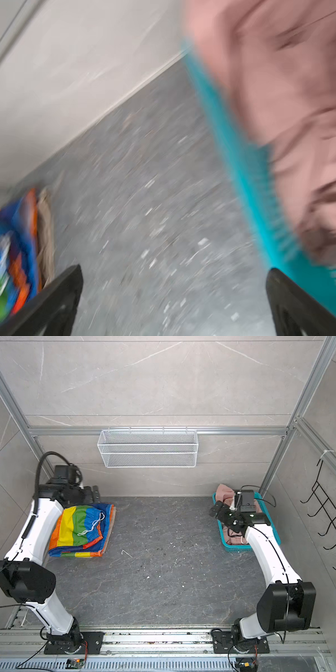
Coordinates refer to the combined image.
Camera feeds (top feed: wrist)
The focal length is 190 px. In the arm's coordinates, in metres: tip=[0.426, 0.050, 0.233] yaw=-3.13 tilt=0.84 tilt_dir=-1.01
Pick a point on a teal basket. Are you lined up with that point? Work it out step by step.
Teal basket: pixel (251, 179)
Going straight down, the gripper lands at: (247, 233)
Gap right in the picture: about 0.027 m
Gap up in the picture: about 0.059 m
Picture right, in the arm's axes = (cos(yaw), sin(yaw)) = (cos(-3.13), sin(-3.13)) = (-1.000, -0.012)
Picture up, in the arm's axes = (-sin(yaw), cos(yaw)) = (0.012, -1.000)
Move = gap right * picture right + gap up * picture up = 0.027 * (-1.000, -0.012) + 0.059 * (0.012, -1.000) = (-0.026, -0.059) m
New position = tip + move = (0.426, 0.050) + (-0.026, -0.059) = (0.400, -0.009) m
Distance to move = sqrt((-0.026)^2 + (-0.059)^2) = 0.064 m
Lined up (within 0.02 m)? 0.064 >= 0.02, so no
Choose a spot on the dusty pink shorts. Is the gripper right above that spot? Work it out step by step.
Dusty pink shorts: pixel (325, 117)
Going straight down, the gripper lands at: (247, 233)
Gap right in the picture: about 0.101 m
Gap up in the picture: about 0.123 m
Picture right, in the arm's axes = (cos(yaw), sin(yaw)) = (cos(-3.13), sin(-3.13)) = (-1.000, -0.012)
Picture up, in the arm's axes = (-sin(yaw), cos(yaw)) = (0.012, -1.000)
Move = gap right * picture right + gap up * picture up = 0.101 * (-1.000, -0.012) + 0.123 * (0.012, -1.000) = (-0.100, -0.124) m
New position = tip + move = (0.426, 0.050) + (-0.100, -0.124) = (0.326, -0.074) m
Distance to move = sqrt((-0.100)^2 + (-0.124)^2) = 0.159 m
Lined up (within 0.02 m)? 0.159 >= 0.02, so no
